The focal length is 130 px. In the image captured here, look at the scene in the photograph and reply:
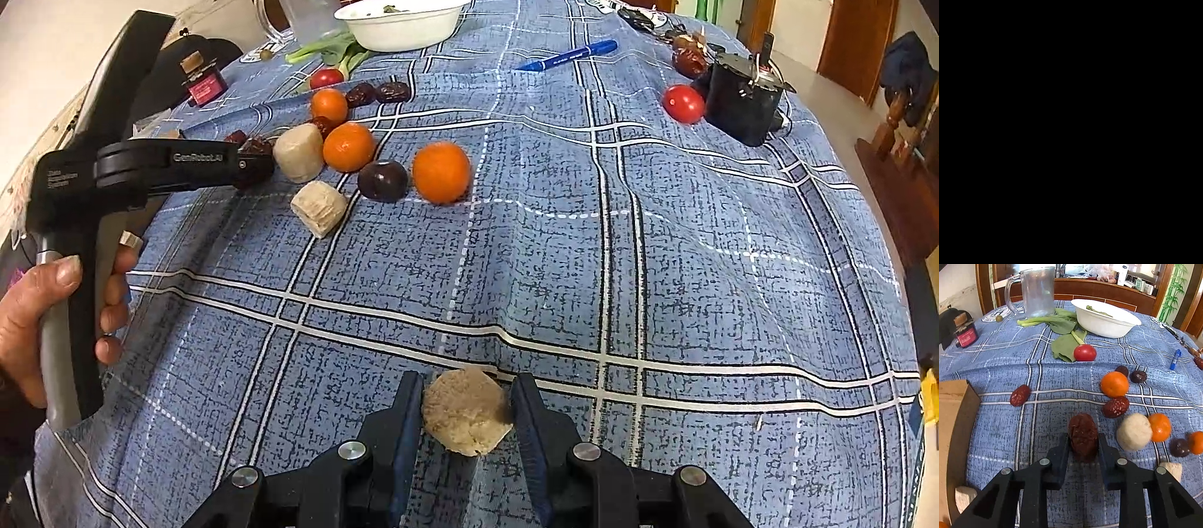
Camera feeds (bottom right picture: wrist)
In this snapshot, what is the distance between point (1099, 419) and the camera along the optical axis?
14.0cm

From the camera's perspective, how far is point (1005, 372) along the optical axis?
17.7 centimetres

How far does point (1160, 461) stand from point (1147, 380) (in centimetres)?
12.4

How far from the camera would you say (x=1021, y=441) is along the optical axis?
125 millimetres

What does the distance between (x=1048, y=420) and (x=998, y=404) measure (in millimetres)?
73

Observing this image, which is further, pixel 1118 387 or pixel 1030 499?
pixel 1118 387

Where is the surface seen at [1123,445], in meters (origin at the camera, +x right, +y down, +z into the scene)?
(0.051, 0.048, 0.112)

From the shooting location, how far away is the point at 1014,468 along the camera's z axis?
107mm

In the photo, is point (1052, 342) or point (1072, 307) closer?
point (1052, 342)

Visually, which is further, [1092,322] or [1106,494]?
[1092,322]

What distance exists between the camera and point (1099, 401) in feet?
0.507

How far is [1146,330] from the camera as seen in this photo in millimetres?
290

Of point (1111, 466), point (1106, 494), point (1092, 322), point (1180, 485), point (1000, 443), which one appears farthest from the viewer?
point (1092, 322)

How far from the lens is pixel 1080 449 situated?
0.332 ft

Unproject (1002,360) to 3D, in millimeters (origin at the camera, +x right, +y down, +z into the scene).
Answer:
(-98, -50, 161)

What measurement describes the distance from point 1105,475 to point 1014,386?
152 mm

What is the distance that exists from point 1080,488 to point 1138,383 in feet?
0.514

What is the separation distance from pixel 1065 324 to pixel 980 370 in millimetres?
180

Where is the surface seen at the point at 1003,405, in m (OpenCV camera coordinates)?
(-0.086, 0.012, 0.148)

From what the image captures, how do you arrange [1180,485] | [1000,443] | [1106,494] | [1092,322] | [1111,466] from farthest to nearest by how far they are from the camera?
[1092,322] → [1000,443] → [1106,494] → [1111,466] → [1180,485]

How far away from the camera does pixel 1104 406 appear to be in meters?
0.139

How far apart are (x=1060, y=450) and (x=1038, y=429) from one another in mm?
50

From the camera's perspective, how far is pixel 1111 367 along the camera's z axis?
0.181 metres
